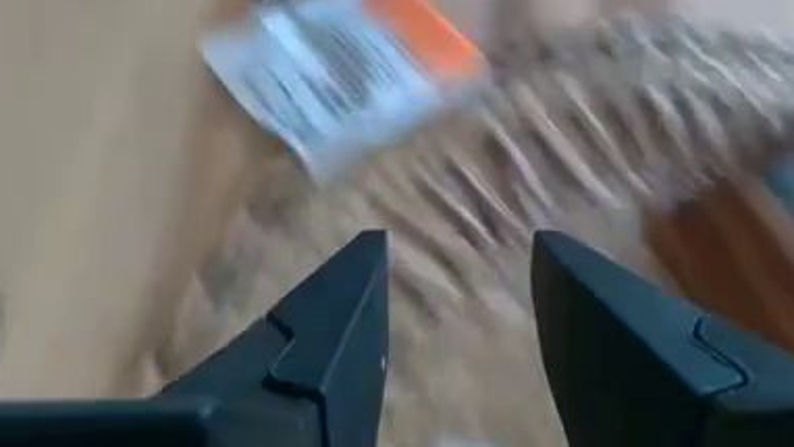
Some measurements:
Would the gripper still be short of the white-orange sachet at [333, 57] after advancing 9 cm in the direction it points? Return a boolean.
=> true
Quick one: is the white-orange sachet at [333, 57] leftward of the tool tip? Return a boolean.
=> true
